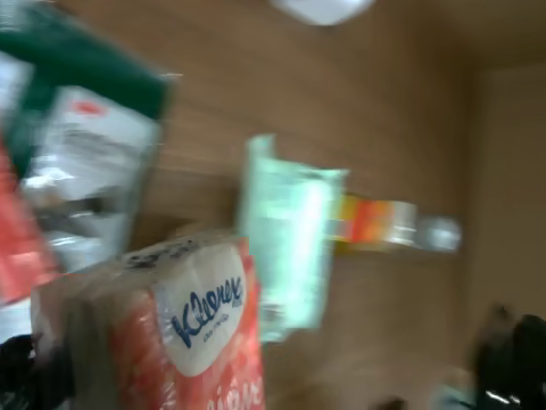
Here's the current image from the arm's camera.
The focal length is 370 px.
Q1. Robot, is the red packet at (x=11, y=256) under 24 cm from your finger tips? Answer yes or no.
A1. yes

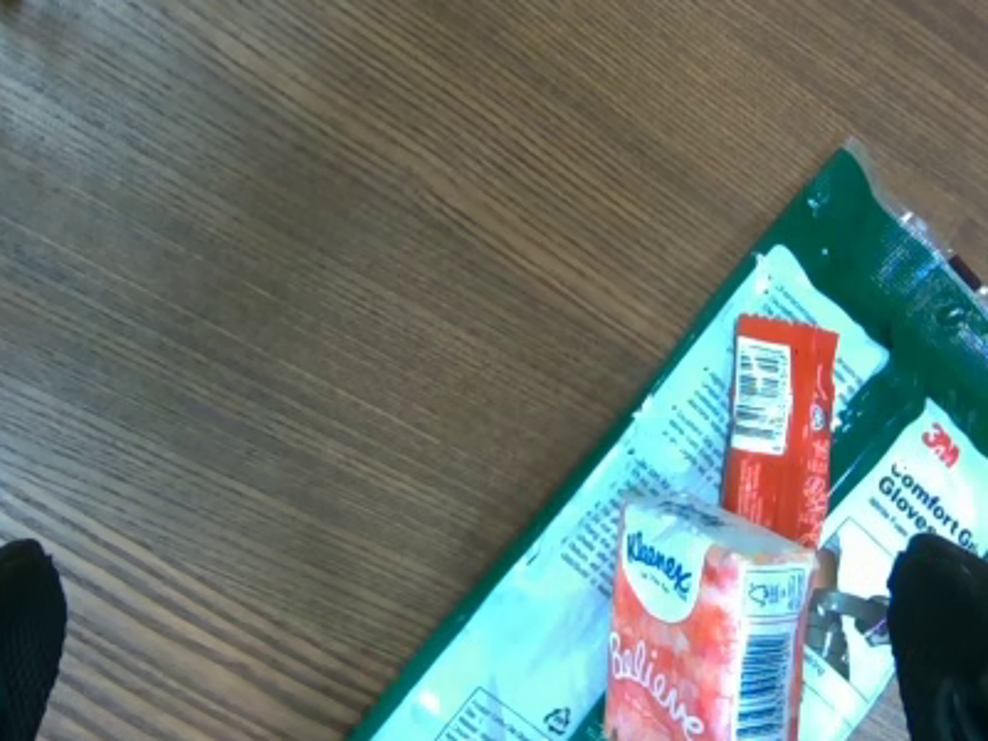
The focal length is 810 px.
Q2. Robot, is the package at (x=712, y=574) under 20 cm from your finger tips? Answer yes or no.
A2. yes

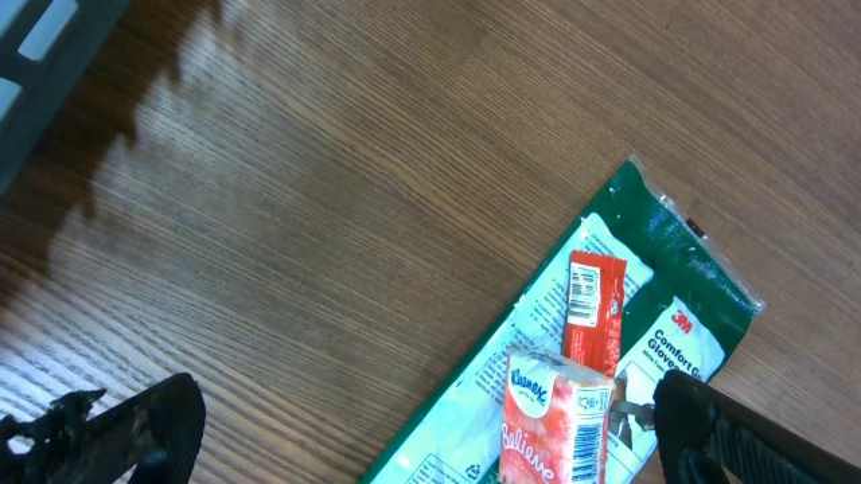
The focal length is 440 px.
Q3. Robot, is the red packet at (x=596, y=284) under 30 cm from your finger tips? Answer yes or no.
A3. yes

